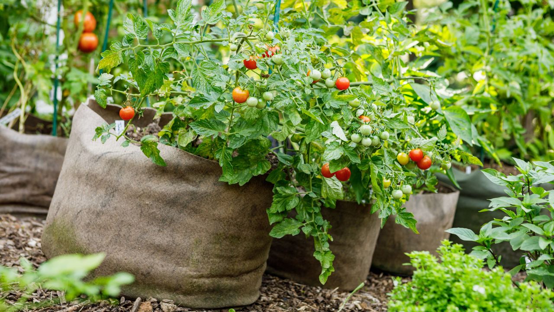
<question>Can u tell how long the brown fabric grow bag at <158, 217> is
A rough figure will do.</question>
<answer>That's around 0.4 m.</answer>
<question>Compute the depth of the brown fabric grow bag at <158, 217> in camera coordinates. A rough figure will do.</question>
<answer>The camera is 1.3 m from the brown fabric grow bag at <158, 217>.</answer>
<question>Looking at this photo, what's the depth of the cluster of tomatoes at <87, 31>? A rough figure will do.</question>
<answer>Roughly 2.0 m from the viewpoint.</answer>
<question>Straight-line distance, the cluster of tomatoes at <87, 31> to the brown fabric grow bag at <158, 217>? A rough figure will do.</question>
<answer>I'd say 0.9 m.</answer>
